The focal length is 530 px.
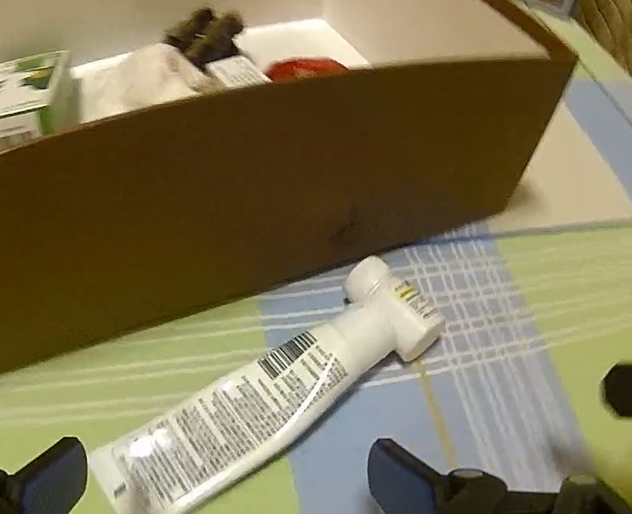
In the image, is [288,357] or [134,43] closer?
[288,357]

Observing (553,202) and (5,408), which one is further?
(553,202)

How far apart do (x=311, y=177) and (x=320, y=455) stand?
0.378ft

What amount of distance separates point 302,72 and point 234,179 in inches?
7.11

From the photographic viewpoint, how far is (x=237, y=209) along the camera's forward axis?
0.676 feet

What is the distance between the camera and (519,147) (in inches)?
10.57

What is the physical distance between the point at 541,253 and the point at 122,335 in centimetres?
24.4

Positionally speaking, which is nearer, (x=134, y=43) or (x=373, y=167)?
(x=373, y=167)

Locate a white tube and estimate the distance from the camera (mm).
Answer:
[236, 428], 207 mm

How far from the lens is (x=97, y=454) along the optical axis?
19.6 centimetres

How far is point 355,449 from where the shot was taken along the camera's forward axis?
218 mm

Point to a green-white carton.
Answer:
(16, 100)

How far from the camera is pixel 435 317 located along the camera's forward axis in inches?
9.27

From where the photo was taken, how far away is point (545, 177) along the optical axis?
352 millimetres

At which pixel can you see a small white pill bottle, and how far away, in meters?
(393, 307), 0.236 meters

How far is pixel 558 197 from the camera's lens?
1.120 feet

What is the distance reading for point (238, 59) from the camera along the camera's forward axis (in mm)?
318

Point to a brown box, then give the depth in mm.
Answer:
(172,236), 200 mm

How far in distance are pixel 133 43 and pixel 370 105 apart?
26.4cm

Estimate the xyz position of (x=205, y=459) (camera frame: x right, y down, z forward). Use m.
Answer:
(-0.043, 0.081, 0.198)

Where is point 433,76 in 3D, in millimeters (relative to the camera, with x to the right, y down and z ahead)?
(48, -71, 198)
